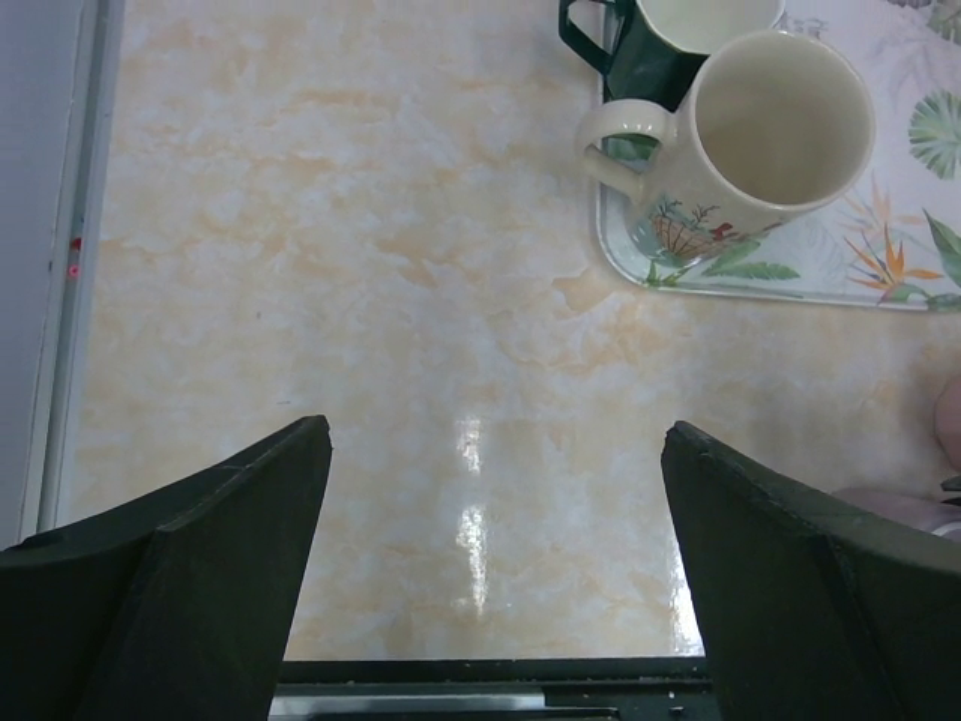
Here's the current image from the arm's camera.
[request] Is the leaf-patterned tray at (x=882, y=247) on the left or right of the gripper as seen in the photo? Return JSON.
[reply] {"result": "right"}
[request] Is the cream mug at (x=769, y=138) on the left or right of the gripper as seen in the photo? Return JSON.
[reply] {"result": "right"}
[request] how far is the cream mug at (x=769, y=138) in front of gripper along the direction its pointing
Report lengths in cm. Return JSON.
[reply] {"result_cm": 23.8}
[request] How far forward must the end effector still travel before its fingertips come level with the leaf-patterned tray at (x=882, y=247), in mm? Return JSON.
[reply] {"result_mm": 261}
